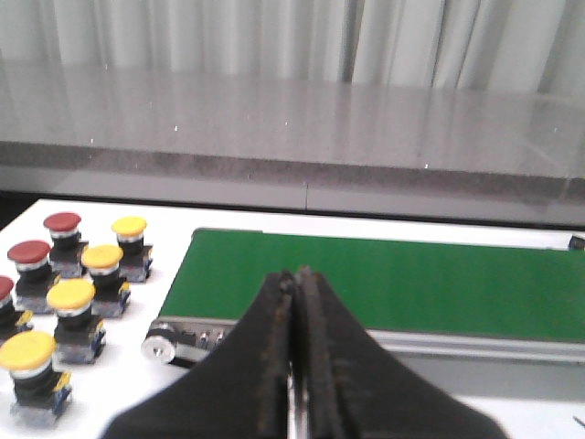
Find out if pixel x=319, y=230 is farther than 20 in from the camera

yes

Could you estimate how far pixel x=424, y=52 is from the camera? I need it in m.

around 1.130 m

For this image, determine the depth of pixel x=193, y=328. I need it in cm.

around 37.4 cm

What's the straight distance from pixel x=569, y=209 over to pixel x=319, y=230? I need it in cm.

around 37.9 cm

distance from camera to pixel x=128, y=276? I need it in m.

around 0.519 m

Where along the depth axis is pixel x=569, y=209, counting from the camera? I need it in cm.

around 68.0 cm

